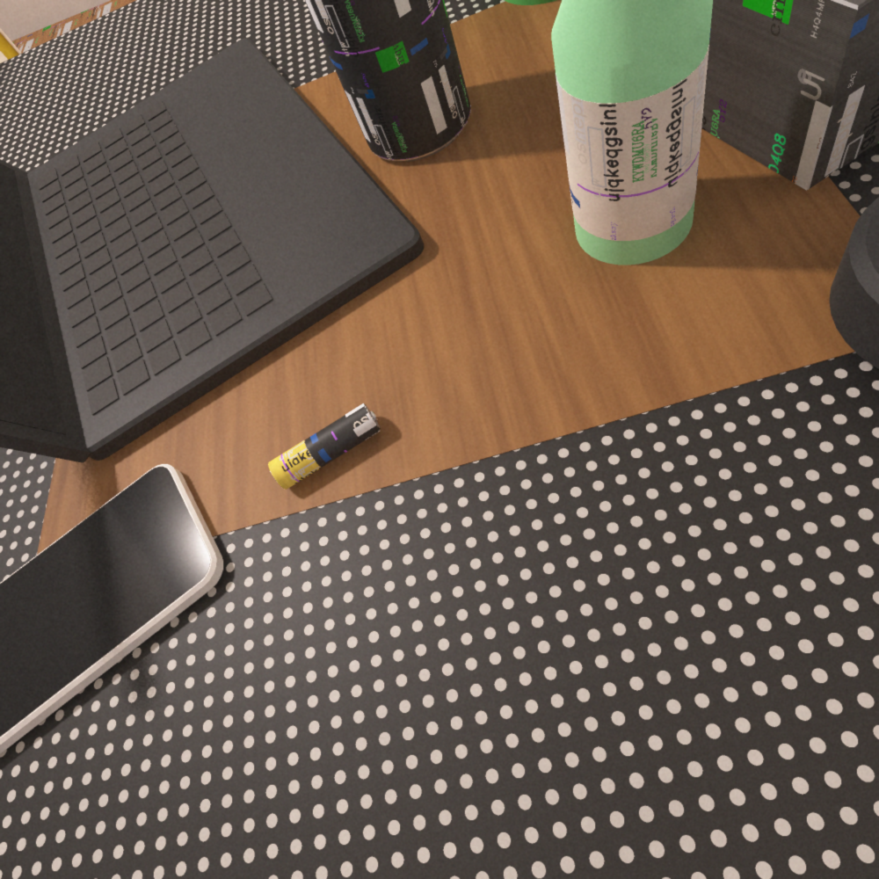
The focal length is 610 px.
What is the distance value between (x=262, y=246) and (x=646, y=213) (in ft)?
0.68

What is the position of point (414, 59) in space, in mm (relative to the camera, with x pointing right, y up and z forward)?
(-13, 192, 307)

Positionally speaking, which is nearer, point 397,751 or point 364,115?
point 397,751

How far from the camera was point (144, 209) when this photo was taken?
0.39 metres

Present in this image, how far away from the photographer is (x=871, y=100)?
9.60 inches

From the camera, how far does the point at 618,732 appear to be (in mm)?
193

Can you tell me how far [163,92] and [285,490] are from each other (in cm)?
37.7

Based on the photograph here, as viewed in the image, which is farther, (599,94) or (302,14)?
(302,14)

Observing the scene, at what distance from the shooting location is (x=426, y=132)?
13.35 inches

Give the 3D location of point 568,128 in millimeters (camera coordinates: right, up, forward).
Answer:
(50, 121, 236)

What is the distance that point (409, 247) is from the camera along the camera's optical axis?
30.9cm

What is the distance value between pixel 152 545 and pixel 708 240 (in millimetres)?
283

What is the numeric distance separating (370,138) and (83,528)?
0.856 ft

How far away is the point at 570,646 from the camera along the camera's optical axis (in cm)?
20.9

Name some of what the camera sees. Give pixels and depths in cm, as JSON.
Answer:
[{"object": "laptop", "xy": [177, 255], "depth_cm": 36.1}]

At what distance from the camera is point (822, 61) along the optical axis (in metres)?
0.23

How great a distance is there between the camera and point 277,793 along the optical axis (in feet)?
0.70

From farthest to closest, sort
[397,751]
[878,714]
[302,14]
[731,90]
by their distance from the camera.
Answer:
1. [302,14]
2. [731,90]
3. [397,751]
4. [878,714]
